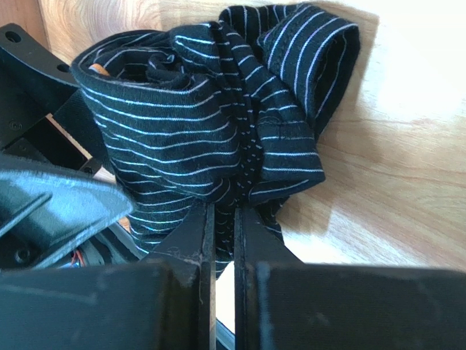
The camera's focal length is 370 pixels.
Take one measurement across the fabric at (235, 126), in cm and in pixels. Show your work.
Physical span ≈ 9.0 cm
Edge pixels: (114, 172), (346, 85)
Span in the image = sqrt((346 - 114)^2 + (172 - 85)^2) = 248 px
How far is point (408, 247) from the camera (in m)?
0.117
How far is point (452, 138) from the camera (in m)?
0.097
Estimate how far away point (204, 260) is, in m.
0.083
